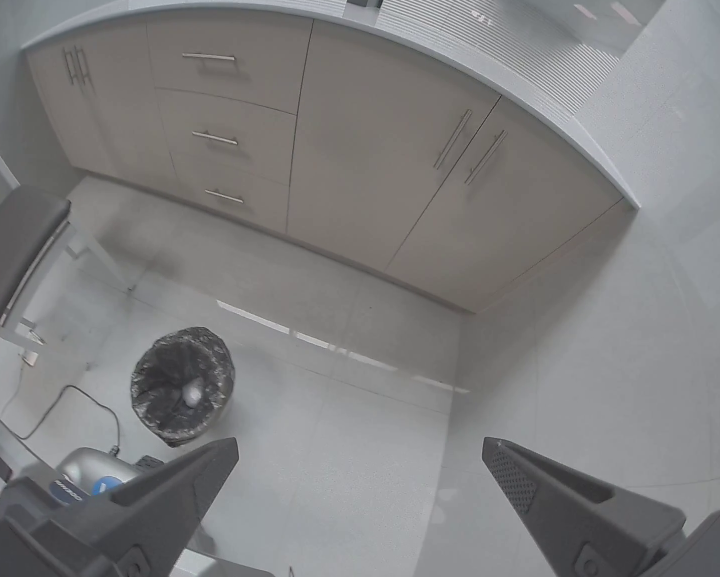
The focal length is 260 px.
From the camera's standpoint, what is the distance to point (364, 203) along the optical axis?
2.362 feet

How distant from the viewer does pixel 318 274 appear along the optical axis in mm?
1004

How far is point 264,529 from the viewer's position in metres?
0.544

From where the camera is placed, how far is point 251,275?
0.923m

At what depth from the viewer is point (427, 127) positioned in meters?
0.497

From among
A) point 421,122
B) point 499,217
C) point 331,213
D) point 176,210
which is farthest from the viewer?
point 176,210

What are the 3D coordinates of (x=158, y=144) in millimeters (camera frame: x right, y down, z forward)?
(-655, -494, 665)

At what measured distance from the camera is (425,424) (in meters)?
0.841

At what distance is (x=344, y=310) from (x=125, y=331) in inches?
31.60

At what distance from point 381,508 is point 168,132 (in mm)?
1368

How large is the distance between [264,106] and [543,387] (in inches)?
38.09

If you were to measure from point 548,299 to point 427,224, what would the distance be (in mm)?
409

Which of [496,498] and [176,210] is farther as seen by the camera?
[176,210]

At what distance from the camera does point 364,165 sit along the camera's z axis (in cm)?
61.9

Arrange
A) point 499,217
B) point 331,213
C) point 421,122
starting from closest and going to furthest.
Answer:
point 421,122 → point 499,217 → point 331,213

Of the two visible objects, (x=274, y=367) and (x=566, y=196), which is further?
(x=274, y=367)

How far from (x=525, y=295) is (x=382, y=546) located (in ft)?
3.086

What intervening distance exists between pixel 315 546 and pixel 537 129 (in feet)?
3.962

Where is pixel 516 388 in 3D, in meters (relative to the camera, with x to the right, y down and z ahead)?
(0.447, 0.274, 0.636)

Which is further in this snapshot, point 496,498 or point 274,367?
point 274,367

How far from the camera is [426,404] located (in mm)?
877

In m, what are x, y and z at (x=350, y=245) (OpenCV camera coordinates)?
(-0.031, -0.146, 0.880)

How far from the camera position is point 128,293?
0.750 metres
